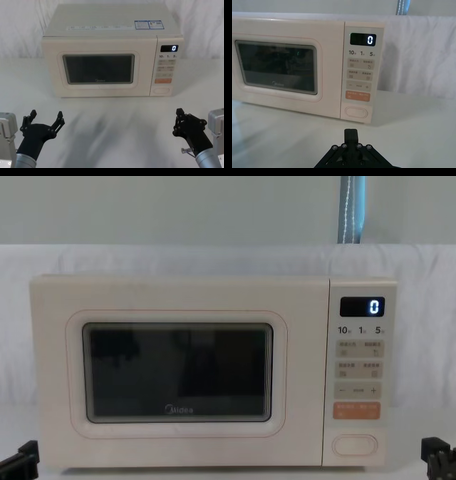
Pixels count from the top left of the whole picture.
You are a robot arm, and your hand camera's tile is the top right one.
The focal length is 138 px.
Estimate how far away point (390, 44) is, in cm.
60.6
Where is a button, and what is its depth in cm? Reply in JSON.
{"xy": [355, 112], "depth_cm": 35.3}
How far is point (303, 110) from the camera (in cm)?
38.4
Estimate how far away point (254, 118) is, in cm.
36.9
